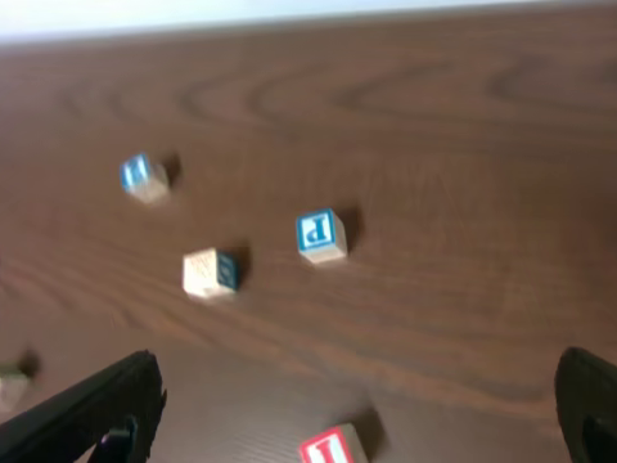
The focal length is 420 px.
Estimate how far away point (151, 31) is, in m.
0.531
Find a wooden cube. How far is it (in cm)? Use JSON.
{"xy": [320, 229], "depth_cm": 31.4}
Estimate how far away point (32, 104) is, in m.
0.549
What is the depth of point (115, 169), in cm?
45.3
